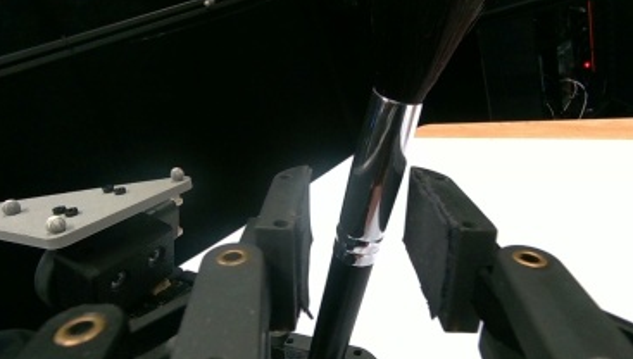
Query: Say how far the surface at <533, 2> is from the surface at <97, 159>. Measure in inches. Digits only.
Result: 48.3
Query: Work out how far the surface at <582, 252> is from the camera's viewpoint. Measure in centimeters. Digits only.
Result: 25.0
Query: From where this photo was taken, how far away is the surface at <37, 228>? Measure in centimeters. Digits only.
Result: 13.1
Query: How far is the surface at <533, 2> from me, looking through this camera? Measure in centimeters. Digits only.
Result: 101.2
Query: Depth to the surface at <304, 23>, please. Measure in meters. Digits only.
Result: 1.317
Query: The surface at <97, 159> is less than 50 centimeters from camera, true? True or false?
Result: False
